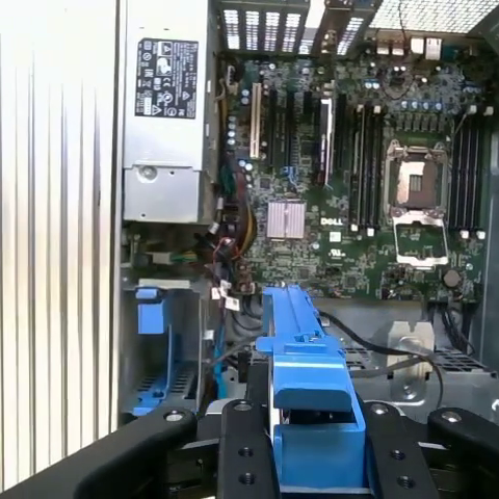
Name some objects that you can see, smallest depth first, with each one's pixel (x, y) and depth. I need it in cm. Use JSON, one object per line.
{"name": "black cable", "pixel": [362, 373], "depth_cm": 40.7}
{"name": "black cable", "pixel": [384, 350], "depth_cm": 43.2}
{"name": "green motherboard", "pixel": [313, 142], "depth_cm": 49.8}
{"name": "black cable", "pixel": [246, 300], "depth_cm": 51.4}
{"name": "black cable", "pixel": [447, 318], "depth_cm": 53.2}
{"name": "black cable", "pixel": [455, 341], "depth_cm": 53.4}

